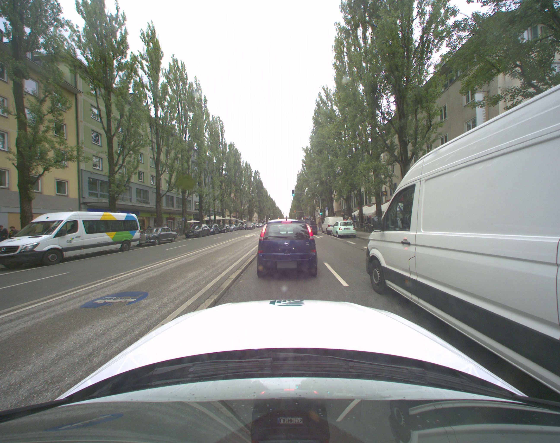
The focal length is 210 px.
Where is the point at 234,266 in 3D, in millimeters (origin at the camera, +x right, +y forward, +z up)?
(-1606, 6865, -1482)

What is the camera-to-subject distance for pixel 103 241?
1238cm

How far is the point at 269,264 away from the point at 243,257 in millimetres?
3191

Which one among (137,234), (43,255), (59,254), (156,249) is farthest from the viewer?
(137,234)

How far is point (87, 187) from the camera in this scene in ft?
76.5

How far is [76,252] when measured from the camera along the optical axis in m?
10.8

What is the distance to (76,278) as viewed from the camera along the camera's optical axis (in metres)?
6.55

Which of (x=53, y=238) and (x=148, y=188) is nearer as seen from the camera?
(x=53, y=238)

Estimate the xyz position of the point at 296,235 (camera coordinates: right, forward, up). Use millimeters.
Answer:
(352, 5736, -400)

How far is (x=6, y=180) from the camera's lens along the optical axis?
1702cm

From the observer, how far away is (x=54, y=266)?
938cm

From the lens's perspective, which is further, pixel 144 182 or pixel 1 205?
pixel 144 182

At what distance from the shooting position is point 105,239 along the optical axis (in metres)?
12.5

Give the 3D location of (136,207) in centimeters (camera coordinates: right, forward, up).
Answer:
(-2077, 2951, 171)

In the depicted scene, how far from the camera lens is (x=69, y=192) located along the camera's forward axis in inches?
848

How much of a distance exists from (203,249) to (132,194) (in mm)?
25756

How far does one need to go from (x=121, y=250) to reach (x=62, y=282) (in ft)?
29.4

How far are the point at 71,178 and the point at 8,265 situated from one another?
17.7m

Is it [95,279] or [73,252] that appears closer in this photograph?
[95,279]

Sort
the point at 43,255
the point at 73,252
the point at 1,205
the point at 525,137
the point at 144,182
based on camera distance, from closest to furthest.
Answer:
the point at 525,137 → the point at 43,255 → the point at 73,252 → the point at 1,205 → the point at 144,182

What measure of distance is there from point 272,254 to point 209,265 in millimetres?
2768

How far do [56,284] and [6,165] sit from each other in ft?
66.3

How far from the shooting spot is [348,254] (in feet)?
30.8
